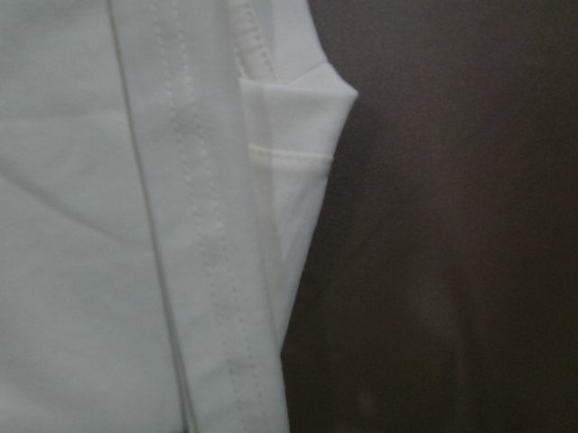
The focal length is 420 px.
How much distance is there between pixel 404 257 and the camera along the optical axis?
0.469ft

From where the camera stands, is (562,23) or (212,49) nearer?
(212,49)

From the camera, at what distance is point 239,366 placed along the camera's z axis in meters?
0.128

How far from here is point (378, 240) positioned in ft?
0.464

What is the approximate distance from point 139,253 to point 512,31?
0.478 feet

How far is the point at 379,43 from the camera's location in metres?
0.139

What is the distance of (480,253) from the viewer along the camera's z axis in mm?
146

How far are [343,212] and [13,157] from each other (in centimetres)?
10.2

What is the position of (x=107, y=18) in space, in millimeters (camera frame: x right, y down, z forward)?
(-55, -59, 125)

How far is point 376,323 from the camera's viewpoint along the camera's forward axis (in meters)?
0.143

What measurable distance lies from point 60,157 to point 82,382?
0.227 ft

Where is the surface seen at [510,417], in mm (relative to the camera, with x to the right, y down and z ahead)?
(80, 73, 151)

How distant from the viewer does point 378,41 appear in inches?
5.45

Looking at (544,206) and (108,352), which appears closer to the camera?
(108,352)

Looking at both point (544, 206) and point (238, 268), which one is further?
point (544, 206)

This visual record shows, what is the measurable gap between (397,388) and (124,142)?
0.398ft

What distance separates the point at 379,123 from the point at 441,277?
57mm

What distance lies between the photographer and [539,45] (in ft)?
0.479

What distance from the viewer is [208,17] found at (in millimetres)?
123

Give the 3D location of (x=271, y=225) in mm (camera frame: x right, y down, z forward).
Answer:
(-6, 3, 132)

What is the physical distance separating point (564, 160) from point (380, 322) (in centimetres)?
8.8
